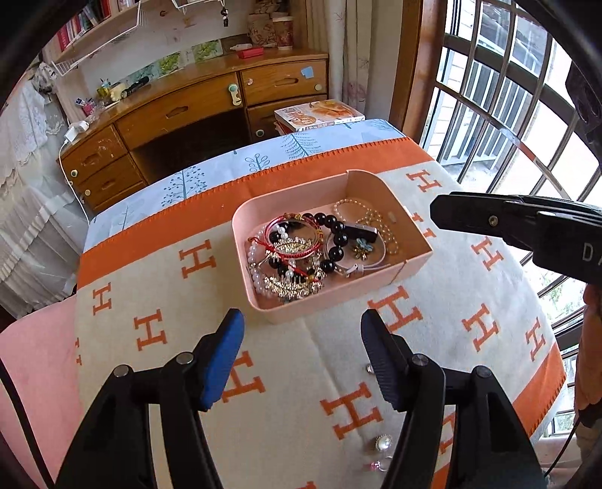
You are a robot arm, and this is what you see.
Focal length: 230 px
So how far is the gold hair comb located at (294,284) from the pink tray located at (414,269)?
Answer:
0.126 metres
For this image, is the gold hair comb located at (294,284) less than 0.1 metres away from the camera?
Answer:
nope
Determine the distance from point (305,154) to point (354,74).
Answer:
0.666 metres
